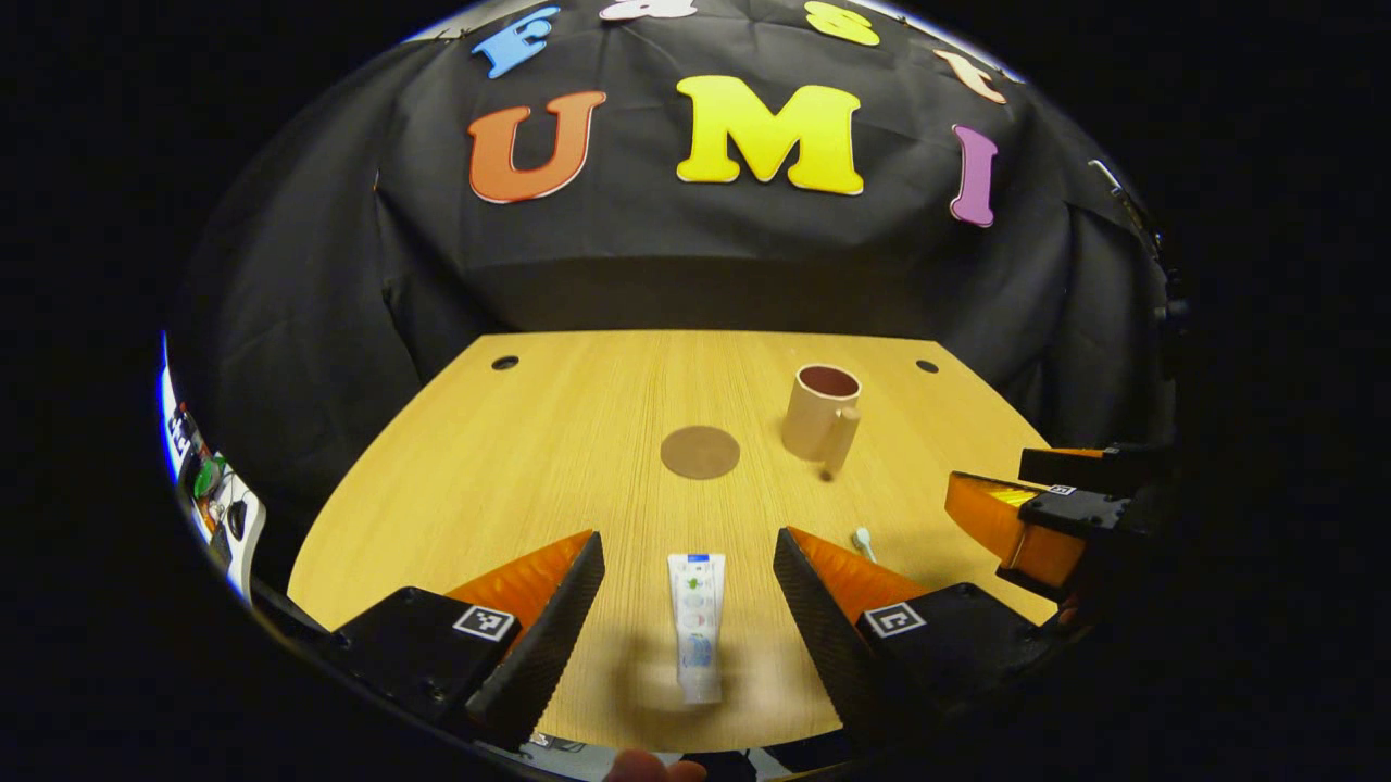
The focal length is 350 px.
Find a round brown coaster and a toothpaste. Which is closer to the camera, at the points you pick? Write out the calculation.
Round brown coaster: at (700, 452), depth ≈ 38.3 cm
Toothpaste: at (696, 626), depth ≈ 20.5 cm
Comparison: 20.5 < 38.3
Answer: toothpaste
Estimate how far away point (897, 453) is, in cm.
37.5
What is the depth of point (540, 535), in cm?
27.9
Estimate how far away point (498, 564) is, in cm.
24.4
